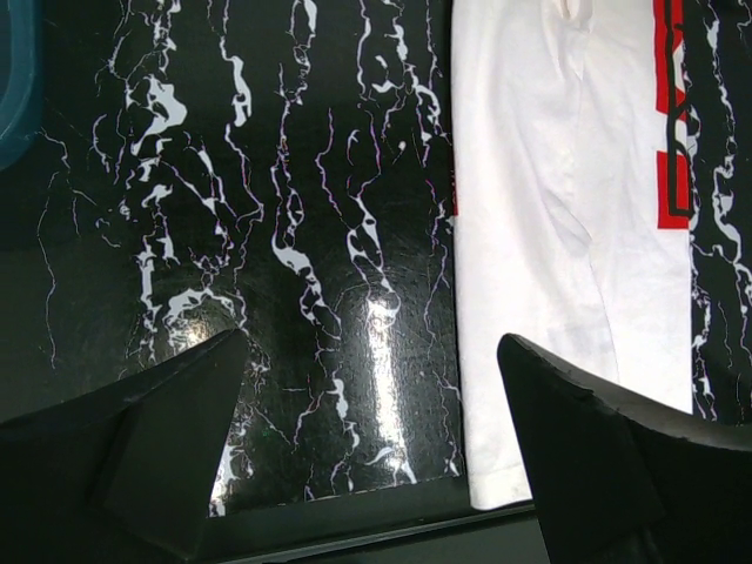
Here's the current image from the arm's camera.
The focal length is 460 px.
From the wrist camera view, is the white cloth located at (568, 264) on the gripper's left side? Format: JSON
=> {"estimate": false}
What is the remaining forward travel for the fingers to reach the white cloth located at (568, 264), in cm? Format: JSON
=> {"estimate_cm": 16.6}
